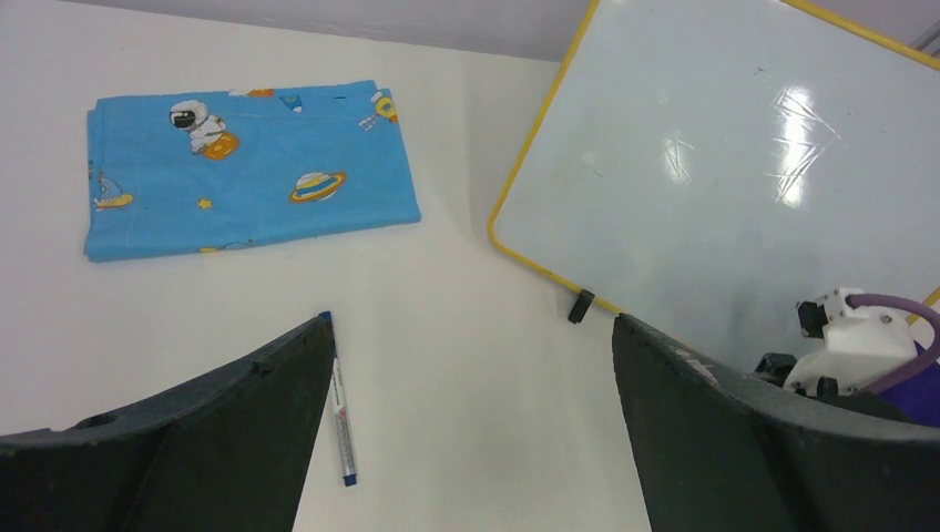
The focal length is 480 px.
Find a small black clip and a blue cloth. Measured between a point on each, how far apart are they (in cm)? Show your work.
Small black clip: at (585, 298), depth: about 46.2 cm
Blue cloth: at (230, 171), depth: about 44.7 cm
Offset in the image plane: about 35.8 cm
Depth offset = 46.2 - 44.7 = 1.5 cm
Distance = sqrt(offset in the image plane^2 + depth offset^2) = sqrt(35.8^2 + 1.5^2) = 35.8 cm
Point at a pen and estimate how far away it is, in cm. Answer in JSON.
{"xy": [340, 416], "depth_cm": 38.2}
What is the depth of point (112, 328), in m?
0.38
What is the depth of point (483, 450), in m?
0.39
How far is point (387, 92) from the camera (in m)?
0.53
